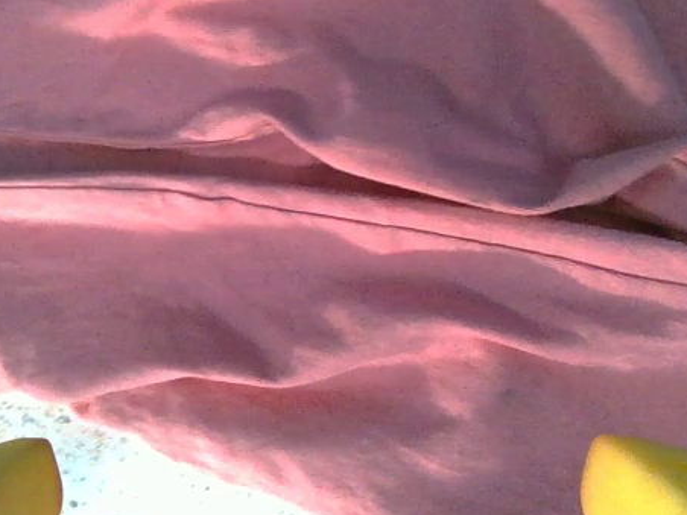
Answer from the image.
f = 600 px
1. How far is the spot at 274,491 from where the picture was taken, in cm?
about 21.3 centimeters
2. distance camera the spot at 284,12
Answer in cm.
about 20.8 centimeters
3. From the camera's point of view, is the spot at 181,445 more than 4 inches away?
yes
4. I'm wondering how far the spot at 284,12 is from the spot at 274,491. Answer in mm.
about 171 millimeters
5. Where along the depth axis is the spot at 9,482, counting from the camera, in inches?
about 3.1 inches
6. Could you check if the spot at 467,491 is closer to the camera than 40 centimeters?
yes
